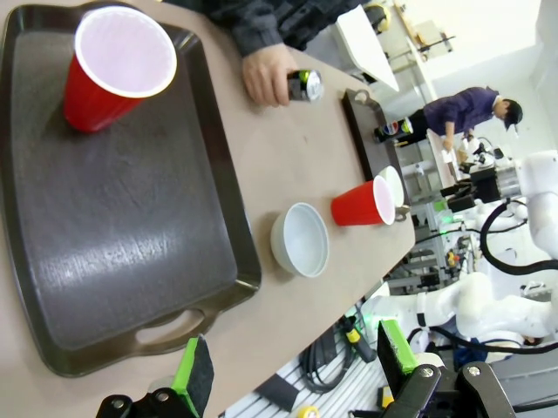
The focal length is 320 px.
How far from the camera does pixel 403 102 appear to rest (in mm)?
2962

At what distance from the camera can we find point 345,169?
0.729m

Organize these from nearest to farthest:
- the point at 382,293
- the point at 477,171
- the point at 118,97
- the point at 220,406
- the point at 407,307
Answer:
the point at 118,97, the point at 220,406, the point at 477,171, the point at 407,307, the point at 382,293

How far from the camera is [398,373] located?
96mm

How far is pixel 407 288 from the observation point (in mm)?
2850

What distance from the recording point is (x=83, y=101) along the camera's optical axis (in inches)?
8.66

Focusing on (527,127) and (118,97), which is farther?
(527,127)

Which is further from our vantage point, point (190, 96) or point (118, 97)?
point (190, 96)

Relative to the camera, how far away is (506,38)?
7.872ft

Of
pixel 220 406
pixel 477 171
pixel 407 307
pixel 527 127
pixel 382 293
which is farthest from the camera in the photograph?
pixel 527 127

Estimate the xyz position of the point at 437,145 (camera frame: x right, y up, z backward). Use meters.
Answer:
(1.270, 0.546, -2.282)

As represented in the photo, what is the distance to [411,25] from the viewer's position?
2.789m

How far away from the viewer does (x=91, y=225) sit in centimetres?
27.0

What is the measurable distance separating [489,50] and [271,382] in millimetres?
3702

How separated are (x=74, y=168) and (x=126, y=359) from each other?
0.621 feet

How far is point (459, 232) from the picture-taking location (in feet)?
7.077

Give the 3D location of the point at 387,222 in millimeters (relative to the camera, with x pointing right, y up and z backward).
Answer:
(209, -17, -584)

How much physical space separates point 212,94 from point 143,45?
0.530 ft

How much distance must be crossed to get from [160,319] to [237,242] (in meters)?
0.144

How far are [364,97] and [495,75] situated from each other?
10.564 feet

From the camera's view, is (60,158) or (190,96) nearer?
(60,158)

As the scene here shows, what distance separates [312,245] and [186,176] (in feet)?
0.792

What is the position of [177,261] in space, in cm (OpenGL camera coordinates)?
(-11.4, -5.4, -34.1)
